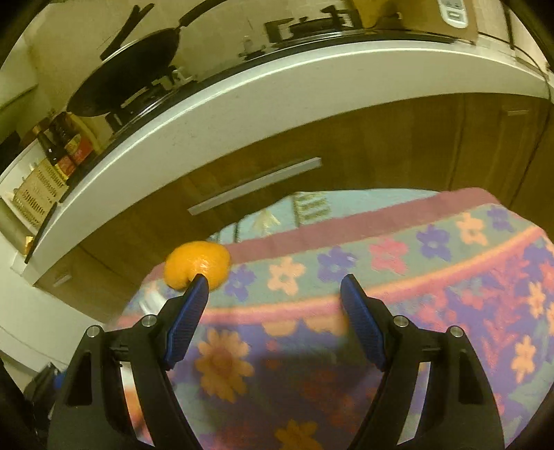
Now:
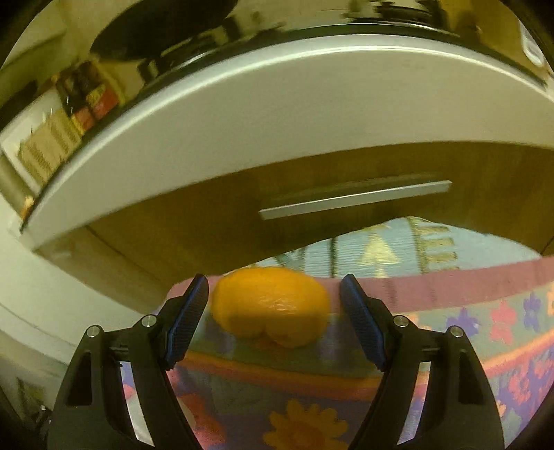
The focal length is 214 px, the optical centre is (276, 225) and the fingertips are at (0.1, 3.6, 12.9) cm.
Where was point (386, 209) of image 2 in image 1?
[274, 190]
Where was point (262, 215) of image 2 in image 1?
[190, 211]
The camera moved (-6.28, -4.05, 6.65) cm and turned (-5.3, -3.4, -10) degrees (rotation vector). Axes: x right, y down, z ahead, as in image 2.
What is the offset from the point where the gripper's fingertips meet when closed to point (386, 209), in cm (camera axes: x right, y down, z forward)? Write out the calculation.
Same point in image 1: (274, 190)
Lens distortion: too large to triangulate
Depth: about 14.1 cm
Right of the camera: about 8.0 cm
Down from the camera: about -1.2 cm
From the fingertips = (right, down, depth) - fingertips = (8.0, -1.2, 14.1) - (0.1, 3.6, 12.9) = (7.9, -4.8, 1.2) cm
Would closing now pinch that exact spot? no
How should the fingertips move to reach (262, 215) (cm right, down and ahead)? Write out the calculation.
Same point in image 1: (190, 211)
Lens distortion: too large to triangulate
Depth: about 15.0 cm
Right of the camera = (x - centre x) * depth / focal length = (262 - 276) * 15.0 / 214 = -1.0 cm
Down from the camera = (y - centre y) * depth / focal length = (215 - 225) * 15.0 / 214 = -0.7 cm
From the fingertips = (right, down, depth) - fingertips = (-1.0, -0.7, 15.0) - (0.1, 3.6, 12.9) = (-1.1, -4.3, 2.1) cm
Would closing now pinch that exact spot? no
